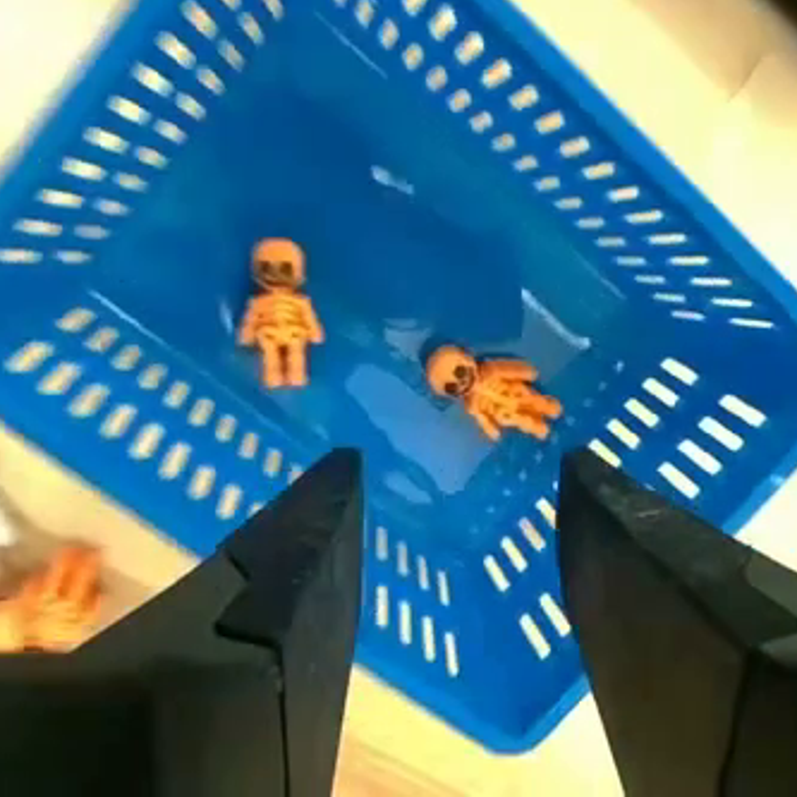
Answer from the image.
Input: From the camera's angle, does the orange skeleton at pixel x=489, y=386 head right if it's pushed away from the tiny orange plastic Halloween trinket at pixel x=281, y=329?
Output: yes
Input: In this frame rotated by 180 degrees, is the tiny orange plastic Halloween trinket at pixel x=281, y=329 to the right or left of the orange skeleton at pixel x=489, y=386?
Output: right
